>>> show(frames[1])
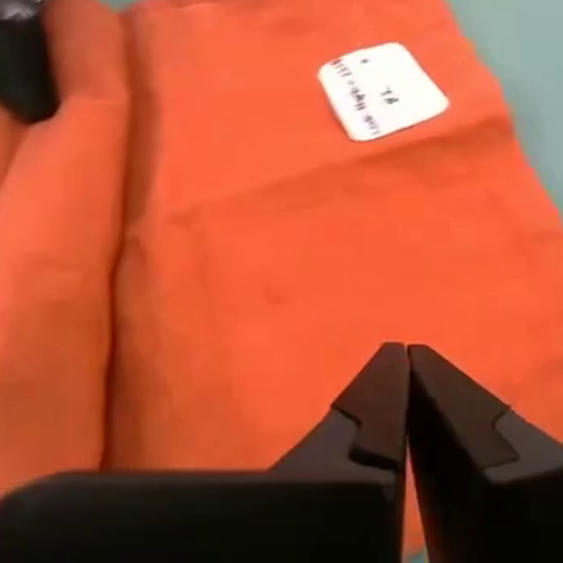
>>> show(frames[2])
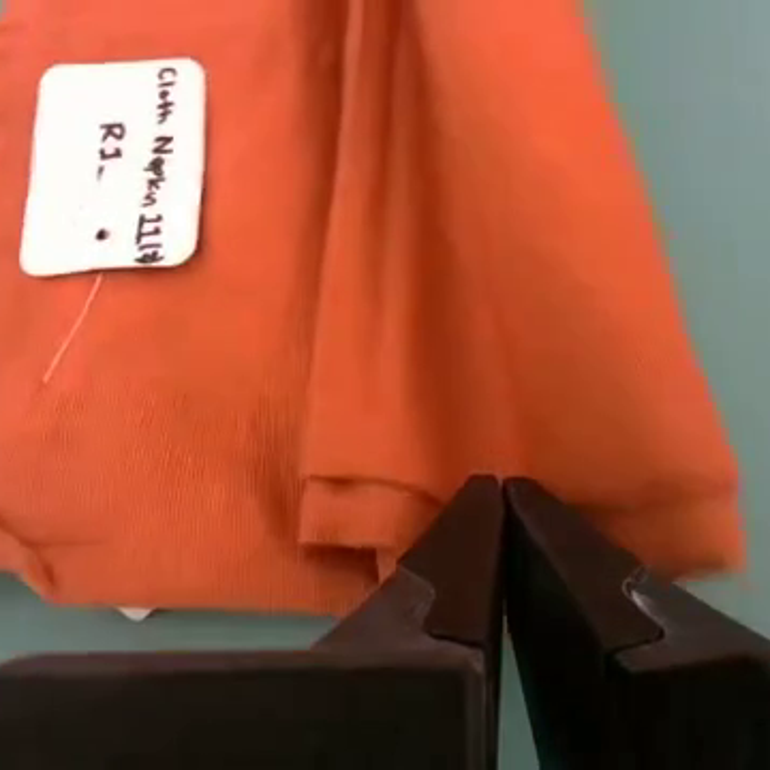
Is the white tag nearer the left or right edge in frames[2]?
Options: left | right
left
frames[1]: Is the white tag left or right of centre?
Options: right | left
right
